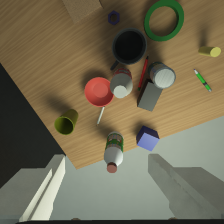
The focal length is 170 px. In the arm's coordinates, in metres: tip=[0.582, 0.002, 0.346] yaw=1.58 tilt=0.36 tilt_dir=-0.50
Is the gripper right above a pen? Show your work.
Pen: pixel (143, 73)
Where the gripper would land: (119, 89)
Gap right in the image: about 0.067 m
Gap up in the image: about 0.006 m
Image right, in the arm's axes = (cos(yaw), sin(yaw)) = (cos(1.58), sin(1.58)) = (-0.009, 1.000)
Image up, in the arm's axes = (-sin(yaw), cos(yaw)) = (-1.000, -0.009)
Move = gap right * image right + gap up * image up = 0.067 * (-0.009, 1.000) + 0.006 * (-1.000, -0.009) = (-0.007, 0.067) m
Target = tip + move = (0.582, 0.002) + (-0.007, 0.067) = (0.575, 0.069) m
Length of the move = sqrt((-0.007)^2 + 0.067^2) = 0.067 m
Lined up (within 0.02 m)? 0.067 >= 0.02, so no
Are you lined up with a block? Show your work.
Block: pixel (148, 96)
Where the gripper would land: (119, 89)
Gap right in the image: about 0.086 m
Gap up in the image: about -0.053 m
Image right, in the arm's axes = (cos(yaw), sin(yaw)) = (cos(1.58), sin(1.58)) = (-0.009, 1.000)
Image up, in the arm's axes = (-sin(yaw), cos(yaw)) = (-1.000, -0.009)
Move = gap right * image right + gap up * image up = 0.086 * (-0.009, 1.000) + (-0.053) * (-1.000, -0.009) = (0.052, 0.086) m
Target = tip + move = (0.582, 0.002) + (0.052, 0.086) = (0.634, 0.088) m
Length of the move = sqrt(0.052^2 + 0.086^2) = 0.100 m
Lined up (within 0.02 m)? 0.100 >= 0.02, so no
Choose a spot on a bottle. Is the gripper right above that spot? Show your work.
Bottle: pixel (121, 81)
Where the gripper would land: (119, 89)
Gap right in the image: about 0.004 m
Gap up in the image: about 0.011 m
Image right, in the arm's axes = (cos(yaw), sin(yaw)) = (cos(1.58), sin(1.58)) = (-0.009, 1.000)
Image up, in the arm's axes = (-sin(yaw), cos(yaw)) = (-1.000, -0.009)
Move = gap right * image right + gap up * image up = 0.004 * (-0.009, 1.000) + 0.011 * (-1.000, -0.009) = (-0.011, 0.004) m
Target = tip + move = (0.582, 0.002) + (-0.011, 0.004) = (0.571, 0.006) m
Length of the move = sqrt((-0.011)^2 + 0.004^2) = 0.012 m
Lined up (within 0.02 m)? 0.012 < 0.02, so yes
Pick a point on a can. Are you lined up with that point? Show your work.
Can: pixel (161, 75)
Where the gripper would land: (119, 89)
Gap right in the image: about 0.098 m
Gap up in the image: about 0.024 m
Image right, in the arm's axes = (cos(yaw), sin(yaw)) = (cos(1.58), sin(1.58)) = (-0.009, 1.000)
Image up, in the arm's axes = (-sin(yaw), cos(yaw)) = (-1.000, -0.009)
Move = gap right * image right + gap up * image up = 0.098 * (-0.009, 1.000) + 0.024 * (-1.000, -0.009) = (-0.025, 0.098) m
Target = tip + move = (0.582, 0.002) + (-0.025, 0.098) = (0.557, 0.100) m
Length of the move = sqrt((-0.025)^2 + 0.098^2) = 0.101 m
Lined up (within 0.02 m)? 0.101 >= 0.02, so no
